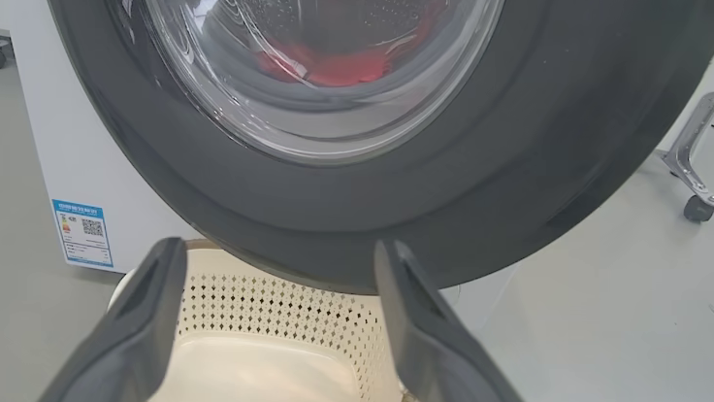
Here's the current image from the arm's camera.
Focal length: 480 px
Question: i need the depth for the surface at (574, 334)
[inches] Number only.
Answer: 30.2

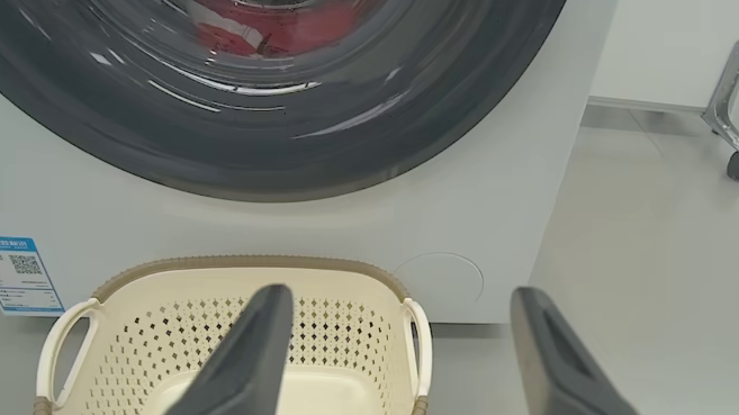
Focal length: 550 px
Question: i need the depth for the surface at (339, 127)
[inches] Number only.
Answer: 17.8

